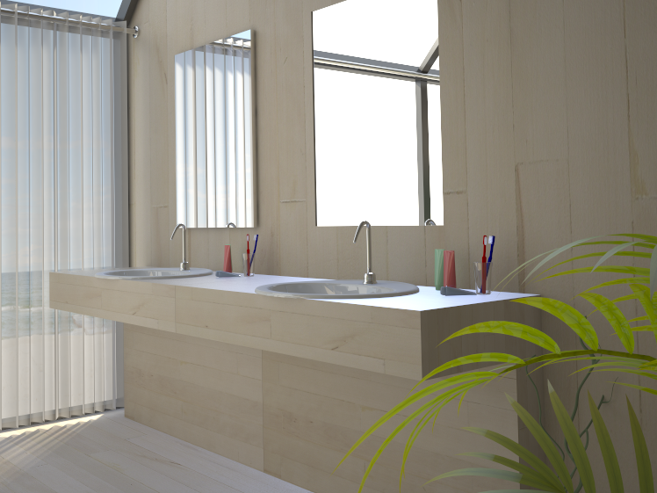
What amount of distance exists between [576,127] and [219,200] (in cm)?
181

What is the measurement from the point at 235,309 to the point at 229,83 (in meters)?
1.29

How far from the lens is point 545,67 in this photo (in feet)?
7.53

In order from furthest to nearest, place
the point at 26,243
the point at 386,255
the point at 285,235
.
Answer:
the point at 26,243
the point at 285,235
the point at 386,255

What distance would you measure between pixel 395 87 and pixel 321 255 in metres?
0.74

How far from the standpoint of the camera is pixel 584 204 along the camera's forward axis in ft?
7.31

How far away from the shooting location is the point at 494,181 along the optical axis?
245 cm

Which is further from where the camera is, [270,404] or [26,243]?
[26,243]

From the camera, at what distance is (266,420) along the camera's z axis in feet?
10.4

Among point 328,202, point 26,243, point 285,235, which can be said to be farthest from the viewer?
point 26,243

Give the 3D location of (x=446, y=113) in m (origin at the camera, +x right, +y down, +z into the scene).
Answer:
(0.39, -0.44, 2.58)

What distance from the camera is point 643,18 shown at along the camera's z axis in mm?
2069

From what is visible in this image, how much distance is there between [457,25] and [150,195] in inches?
83.7

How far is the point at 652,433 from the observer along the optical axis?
2.13m

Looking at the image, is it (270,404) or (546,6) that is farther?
(270,404)

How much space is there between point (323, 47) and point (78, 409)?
227cm

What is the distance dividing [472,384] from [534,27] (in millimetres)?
1844

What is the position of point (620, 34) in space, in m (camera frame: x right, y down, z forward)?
(0.80, -0.58, 2.12)

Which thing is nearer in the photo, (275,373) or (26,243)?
(275,373)

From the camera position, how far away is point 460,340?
2105 mm

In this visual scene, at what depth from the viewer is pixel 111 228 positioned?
408cm

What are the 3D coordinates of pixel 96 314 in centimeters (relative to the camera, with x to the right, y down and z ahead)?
(-102, 30, 341)

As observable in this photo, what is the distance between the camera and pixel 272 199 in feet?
10.8
